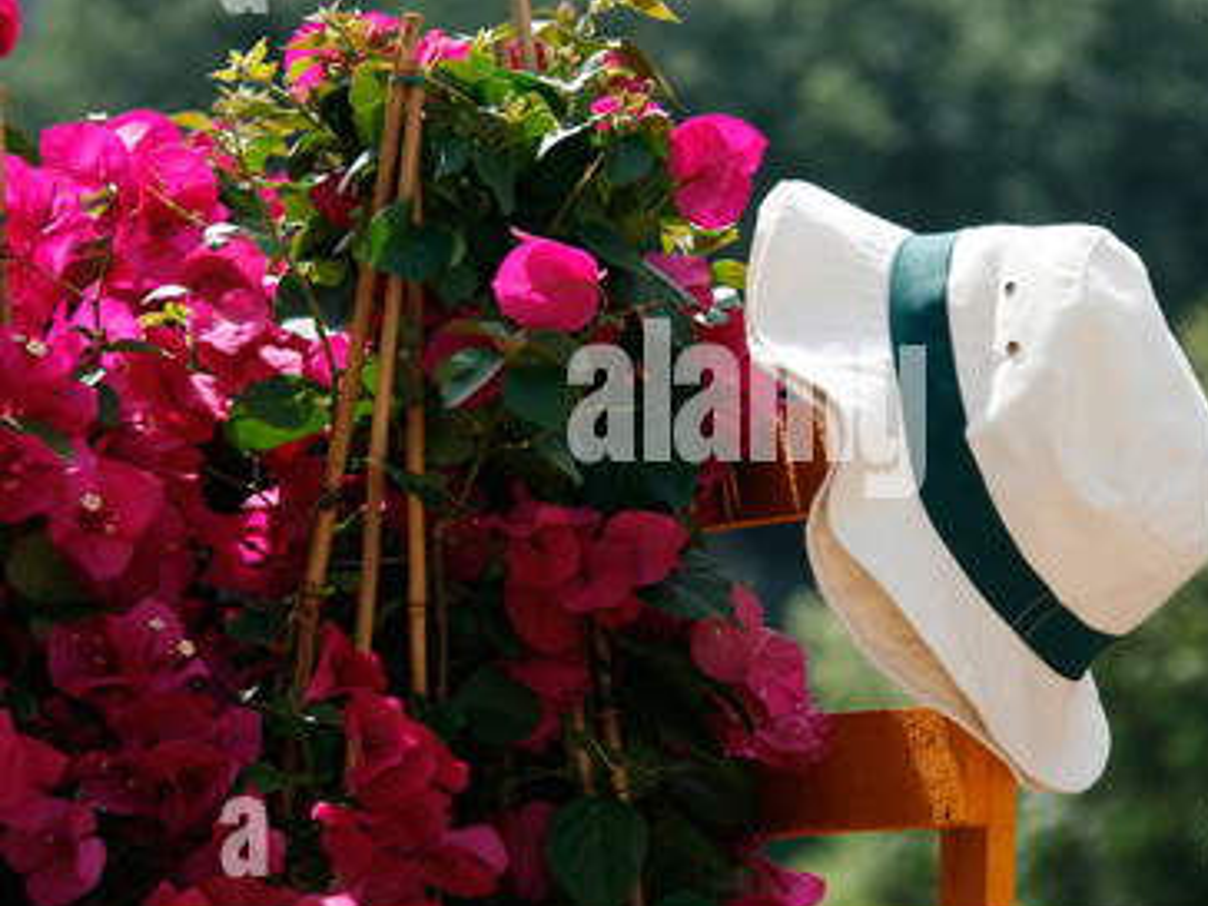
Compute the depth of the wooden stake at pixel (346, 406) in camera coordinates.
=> From the lens, the wooden stake at pixel (346, 406) is about 159 cm away.
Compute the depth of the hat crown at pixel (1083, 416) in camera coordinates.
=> From the lens, the hat crown at pixel (1083, 416) is about 159 cm away.
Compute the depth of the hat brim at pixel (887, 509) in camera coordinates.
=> From the lens, the hat brim at pixel (887, 509) is about 160 cm away.
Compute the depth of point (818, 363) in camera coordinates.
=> From the lens, point (818, 363) is about 161 cm away.
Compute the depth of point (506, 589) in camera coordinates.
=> From the lens, point (506, 589) is about 161 cm away.
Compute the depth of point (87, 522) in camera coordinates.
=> From the lens, point (87, 522) is about 156 cm away.
